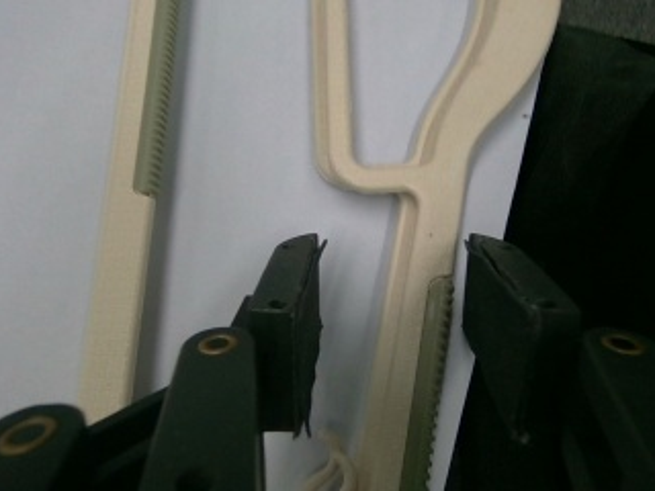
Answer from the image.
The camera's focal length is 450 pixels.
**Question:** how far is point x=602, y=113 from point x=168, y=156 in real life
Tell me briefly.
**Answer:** Estimated: 8.2 in.

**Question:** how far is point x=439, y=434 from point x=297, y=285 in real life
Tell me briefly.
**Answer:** Estimated: 2.2 in.

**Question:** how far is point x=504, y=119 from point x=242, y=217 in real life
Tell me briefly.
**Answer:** Estimated: 3.1 in.

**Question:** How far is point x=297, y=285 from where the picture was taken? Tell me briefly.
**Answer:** Depth: 3.1 in.

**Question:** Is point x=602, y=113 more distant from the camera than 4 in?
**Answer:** yes

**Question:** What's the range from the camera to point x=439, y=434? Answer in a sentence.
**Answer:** It's about 4.1 in away.

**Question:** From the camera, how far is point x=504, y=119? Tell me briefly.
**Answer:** Depth: 4.9 in.

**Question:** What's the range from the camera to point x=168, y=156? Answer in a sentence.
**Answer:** Point x=168, y=156 sits about 5.1 in away.

